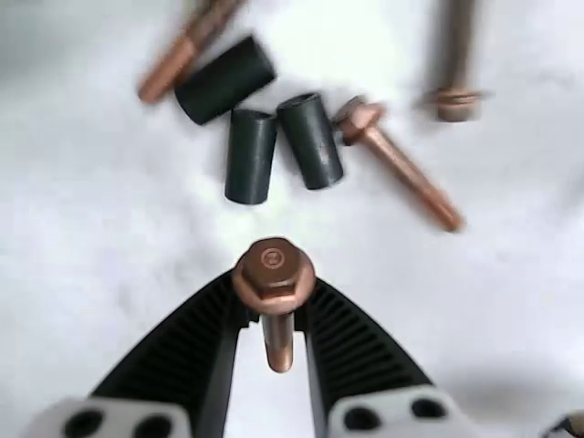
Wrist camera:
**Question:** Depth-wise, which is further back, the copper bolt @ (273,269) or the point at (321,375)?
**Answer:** Of the copper bolt @ (273,269) and the point at (321,375), the one sitting further away is the copper bolt @ (273,269).

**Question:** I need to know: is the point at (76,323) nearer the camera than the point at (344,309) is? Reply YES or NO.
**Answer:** NO

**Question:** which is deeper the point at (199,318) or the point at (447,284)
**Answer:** Of the point at (199,318) and the point at (447,284), the one sitting further away is the point at (447,284).

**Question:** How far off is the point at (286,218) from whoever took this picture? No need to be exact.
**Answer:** The camera depth at the point at (286,218) is 20 centimetres.

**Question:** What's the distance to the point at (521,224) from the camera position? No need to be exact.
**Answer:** Measured from the camera, the point at (521,224) is 20 centimetres away.

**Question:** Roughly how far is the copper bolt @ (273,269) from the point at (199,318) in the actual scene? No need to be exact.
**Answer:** The actual distance between the copper bolt @ (273,269) and the point at (199,318) is close to 2 centimetres.

